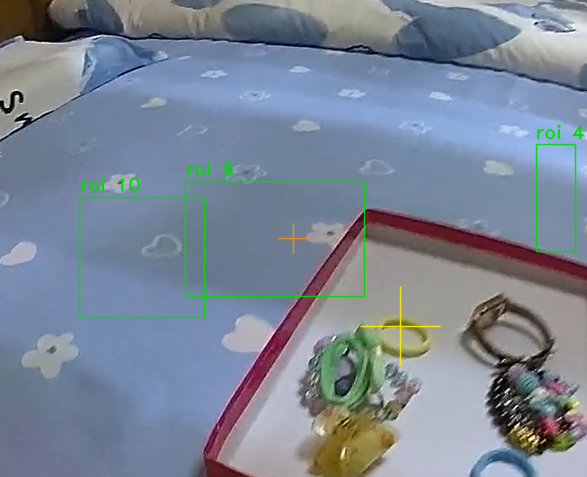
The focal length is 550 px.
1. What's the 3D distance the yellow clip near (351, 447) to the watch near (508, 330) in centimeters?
approx. 17.8 centimetres
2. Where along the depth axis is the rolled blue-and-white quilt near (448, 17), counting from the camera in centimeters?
approx. 102.3 centimetres
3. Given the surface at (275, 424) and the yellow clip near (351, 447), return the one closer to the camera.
the yellow clip near (351, 447)
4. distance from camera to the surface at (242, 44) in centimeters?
approx. 108.6 centimetres
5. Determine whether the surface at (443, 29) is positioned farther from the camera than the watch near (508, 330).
yes
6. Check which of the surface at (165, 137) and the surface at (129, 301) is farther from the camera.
the surface at (165, 137)
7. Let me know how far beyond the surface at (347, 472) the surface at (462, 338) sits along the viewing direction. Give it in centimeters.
approx. 11.3 centimetres
